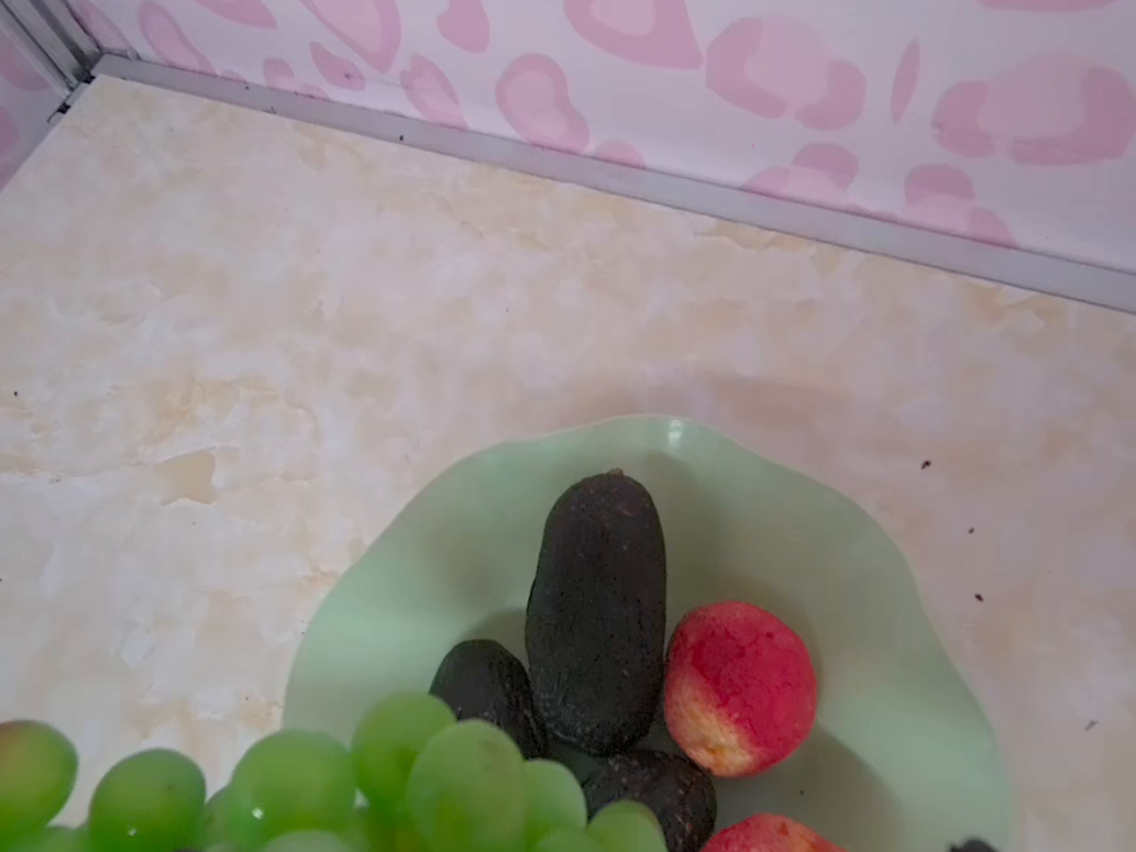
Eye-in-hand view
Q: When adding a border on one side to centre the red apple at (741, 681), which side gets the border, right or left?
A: right
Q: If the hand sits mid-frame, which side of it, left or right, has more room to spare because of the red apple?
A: left
